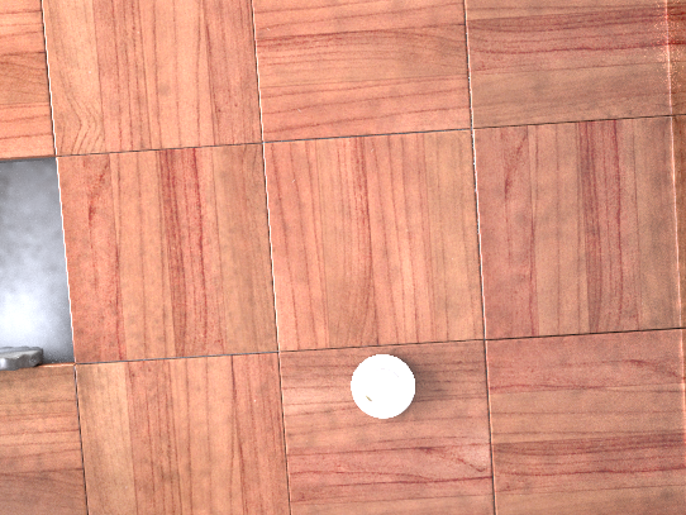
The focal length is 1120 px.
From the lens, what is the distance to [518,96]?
1664mm

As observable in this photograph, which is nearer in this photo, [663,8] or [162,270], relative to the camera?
[663,8]

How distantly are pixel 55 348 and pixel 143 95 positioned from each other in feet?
1.49

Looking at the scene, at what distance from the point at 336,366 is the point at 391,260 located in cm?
18

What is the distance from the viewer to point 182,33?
68.0 inches

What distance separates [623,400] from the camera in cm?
166

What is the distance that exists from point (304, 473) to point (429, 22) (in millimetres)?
710

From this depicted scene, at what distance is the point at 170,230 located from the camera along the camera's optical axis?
5.71 ft

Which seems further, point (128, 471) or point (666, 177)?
point (128, 471)

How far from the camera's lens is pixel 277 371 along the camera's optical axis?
173 centimetres

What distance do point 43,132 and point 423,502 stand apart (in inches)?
31.8

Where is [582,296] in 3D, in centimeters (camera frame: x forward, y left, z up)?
(166, -36, -6)

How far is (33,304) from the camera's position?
6.19 feet

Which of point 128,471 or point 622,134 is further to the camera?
point 128,471

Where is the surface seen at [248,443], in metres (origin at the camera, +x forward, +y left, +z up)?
(1.74, 0.14, -0.29)

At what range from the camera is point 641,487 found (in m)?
1.66

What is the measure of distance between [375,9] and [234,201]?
1.17ft

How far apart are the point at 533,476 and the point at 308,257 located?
478mm

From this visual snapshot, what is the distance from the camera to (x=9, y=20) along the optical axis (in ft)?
5.76

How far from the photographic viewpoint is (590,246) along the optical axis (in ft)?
5.44

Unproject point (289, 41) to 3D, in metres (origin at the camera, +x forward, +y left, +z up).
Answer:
(1.70, 0.08, 0.32)
